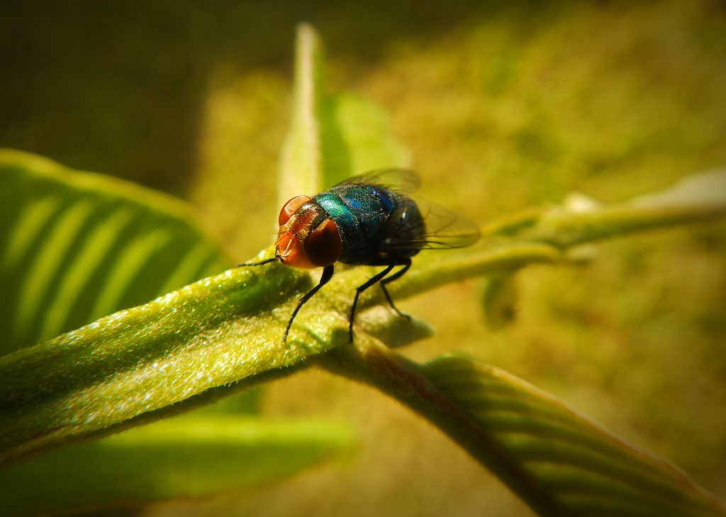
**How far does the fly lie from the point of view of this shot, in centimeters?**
3.0

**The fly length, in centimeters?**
1.0

